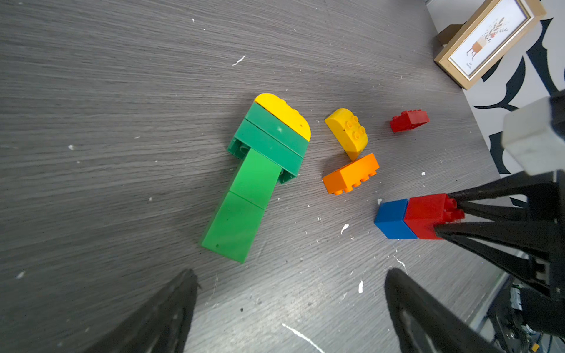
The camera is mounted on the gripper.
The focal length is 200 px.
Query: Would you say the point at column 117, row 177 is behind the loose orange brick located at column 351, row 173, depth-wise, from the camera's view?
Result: no
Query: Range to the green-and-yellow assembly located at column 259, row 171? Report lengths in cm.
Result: ~15.8 cm
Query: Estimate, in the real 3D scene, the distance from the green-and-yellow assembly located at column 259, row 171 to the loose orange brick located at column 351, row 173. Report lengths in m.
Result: ~0.103 m
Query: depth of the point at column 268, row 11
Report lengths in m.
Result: ~0.264 m
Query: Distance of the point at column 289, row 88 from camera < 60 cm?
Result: yes
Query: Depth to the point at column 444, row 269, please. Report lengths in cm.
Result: ~29.5 cm
